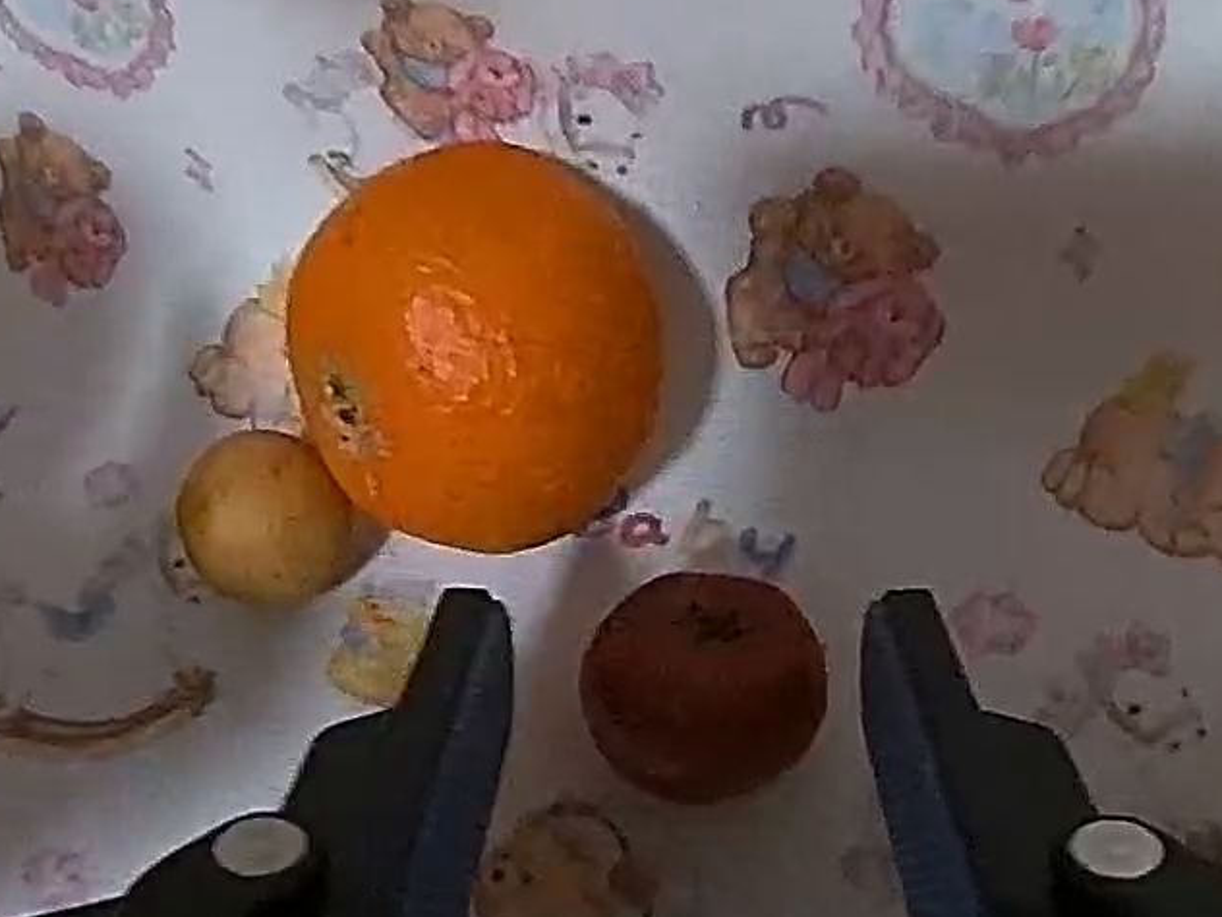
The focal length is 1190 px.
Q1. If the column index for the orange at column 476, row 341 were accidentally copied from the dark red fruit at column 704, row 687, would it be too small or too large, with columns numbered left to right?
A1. too large

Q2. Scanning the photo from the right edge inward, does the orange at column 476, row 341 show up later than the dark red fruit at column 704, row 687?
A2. yes

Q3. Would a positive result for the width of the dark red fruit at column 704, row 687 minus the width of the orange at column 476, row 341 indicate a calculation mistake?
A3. yes

